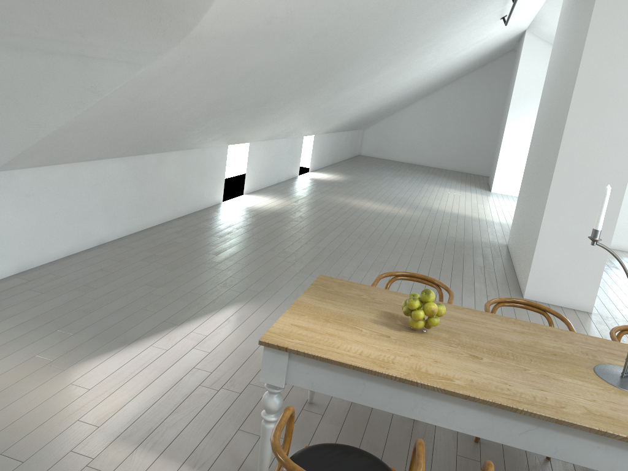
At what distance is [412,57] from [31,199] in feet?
20.9

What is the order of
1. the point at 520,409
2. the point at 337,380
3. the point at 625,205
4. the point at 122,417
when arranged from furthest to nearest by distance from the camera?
1. the point at 625,205
2. the point at 122,417
3. the point at 337,380
4. the point at 520,409

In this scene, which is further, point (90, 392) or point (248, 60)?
point (248, 60)

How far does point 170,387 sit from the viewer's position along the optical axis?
330cm

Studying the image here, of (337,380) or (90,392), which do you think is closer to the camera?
(337,380)

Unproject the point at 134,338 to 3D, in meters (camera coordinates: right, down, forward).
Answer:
(-1.27, 0.84, 3.83)

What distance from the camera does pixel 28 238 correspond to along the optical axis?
4.71m

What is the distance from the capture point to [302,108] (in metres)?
8.42

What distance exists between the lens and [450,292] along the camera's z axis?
11.7ft

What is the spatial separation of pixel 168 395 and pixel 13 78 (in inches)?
102

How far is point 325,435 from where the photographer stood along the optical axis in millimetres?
3049

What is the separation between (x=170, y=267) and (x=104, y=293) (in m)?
0.91

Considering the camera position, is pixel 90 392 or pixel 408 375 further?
pixel 90 392

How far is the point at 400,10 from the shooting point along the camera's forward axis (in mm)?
5588

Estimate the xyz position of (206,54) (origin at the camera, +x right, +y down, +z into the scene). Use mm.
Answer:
(-796, -1216, 4022)

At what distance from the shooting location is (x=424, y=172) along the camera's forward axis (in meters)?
16.7

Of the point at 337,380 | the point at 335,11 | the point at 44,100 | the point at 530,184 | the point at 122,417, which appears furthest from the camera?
the point at 530,184

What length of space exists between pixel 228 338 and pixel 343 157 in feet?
43.2

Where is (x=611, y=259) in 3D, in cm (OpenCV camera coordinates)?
(467, 63, 854)

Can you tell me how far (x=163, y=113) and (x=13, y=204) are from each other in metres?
1.47

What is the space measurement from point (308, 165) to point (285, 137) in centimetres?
1313

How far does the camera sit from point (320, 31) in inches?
193

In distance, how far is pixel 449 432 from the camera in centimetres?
325
